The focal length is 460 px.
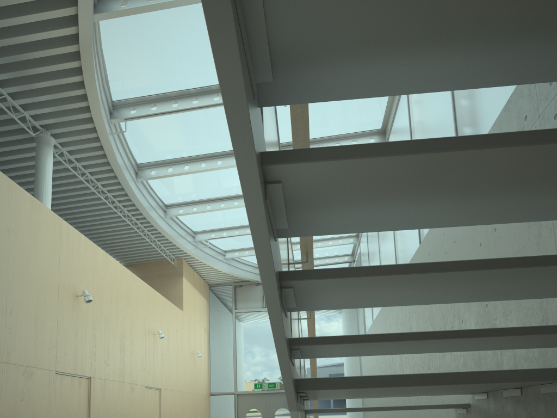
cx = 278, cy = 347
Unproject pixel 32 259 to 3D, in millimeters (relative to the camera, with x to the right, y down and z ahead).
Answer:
(-2938, -1053, 5528)

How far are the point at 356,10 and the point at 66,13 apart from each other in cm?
496

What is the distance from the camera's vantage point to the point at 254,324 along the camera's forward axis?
48.4 ft

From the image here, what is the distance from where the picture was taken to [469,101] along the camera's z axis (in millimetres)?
3978

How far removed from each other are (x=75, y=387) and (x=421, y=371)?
15.5ft

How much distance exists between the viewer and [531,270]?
1.58m

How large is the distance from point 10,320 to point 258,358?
32.2ft

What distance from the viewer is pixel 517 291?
6.10ft

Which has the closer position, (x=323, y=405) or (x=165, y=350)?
(x=165, y=350)

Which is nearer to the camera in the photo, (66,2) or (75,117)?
(66,2)

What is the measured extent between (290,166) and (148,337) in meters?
8.56

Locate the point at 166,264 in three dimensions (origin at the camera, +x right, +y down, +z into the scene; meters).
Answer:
(-2.93, -2.17, 12.12)

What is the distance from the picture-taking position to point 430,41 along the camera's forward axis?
0.98 metres

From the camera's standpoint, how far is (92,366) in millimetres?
6875

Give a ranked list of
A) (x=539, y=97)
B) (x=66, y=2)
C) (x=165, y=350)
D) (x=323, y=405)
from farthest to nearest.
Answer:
(x=323, y=405)
(x=165, y=350)
(x=66, y=2)
(x=539, y=97)

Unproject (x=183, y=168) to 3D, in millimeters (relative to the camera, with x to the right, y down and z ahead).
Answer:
(-1696, -3196, 8258)

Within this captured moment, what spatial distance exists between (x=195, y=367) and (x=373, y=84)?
12007 millimetres

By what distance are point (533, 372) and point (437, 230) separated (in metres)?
2.97

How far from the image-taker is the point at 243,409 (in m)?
14.4

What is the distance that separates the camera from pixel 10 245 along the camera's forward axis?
16.8ft

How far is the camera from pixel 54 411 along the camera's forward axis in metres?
5.89

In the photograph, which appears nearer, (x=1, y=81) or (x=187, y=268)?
(x=1, y=81)

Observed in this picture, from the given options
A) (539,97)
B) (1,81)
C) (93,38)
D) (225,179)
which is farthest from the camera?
(225,179)
